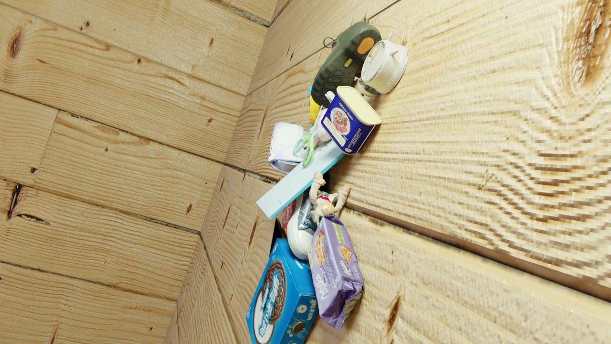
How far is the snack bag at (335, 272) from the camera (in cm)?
80.0
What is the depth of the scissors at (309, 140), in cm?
107.3
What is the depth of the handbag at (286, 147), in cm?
118.8
